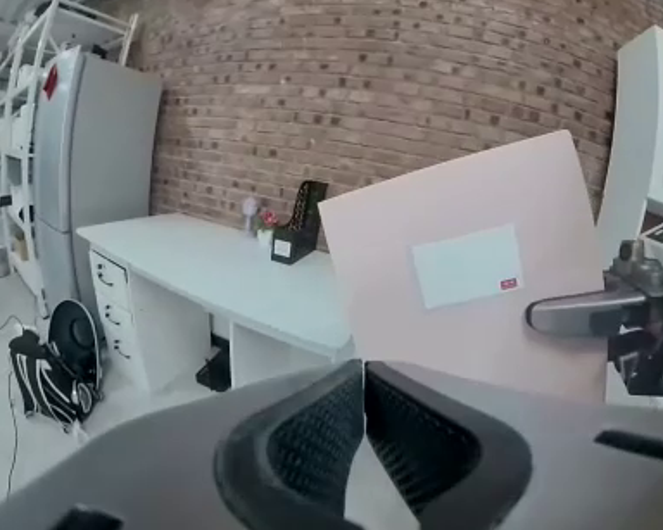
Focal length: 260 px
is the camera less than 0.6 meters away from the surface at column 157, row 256 no
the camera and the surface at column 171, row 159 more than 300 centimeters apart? no
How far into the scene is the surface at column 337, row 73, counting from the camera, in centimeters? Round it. Around 94 centimeters.
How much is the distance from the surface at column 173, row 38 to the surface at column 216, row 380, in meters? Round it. Looks like 1.97 meters.
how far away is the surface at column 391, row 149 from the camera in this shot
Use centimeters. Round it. It's about 97 centimeters away.
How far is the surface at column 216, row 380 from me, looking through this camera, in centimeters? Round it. I'd estimate 124 centimeters.
